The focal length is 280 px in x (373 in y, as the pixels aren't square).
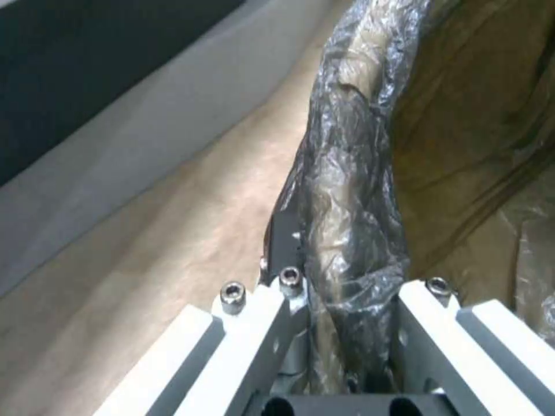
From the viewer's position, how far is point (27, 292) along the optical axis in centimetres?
49.0

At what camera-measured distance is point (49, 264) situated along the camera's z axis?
20.05 inches

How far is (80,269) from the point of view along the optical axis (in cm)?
51.4

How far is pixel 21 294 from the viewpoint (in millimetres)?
487

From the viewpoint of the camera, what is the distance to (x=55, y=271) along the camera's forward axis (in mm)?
507

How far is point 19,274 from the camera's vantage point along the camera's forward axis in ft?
1.615

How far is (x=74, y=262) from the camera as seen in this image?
51.8cm

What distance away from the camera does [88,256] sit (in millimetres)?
526
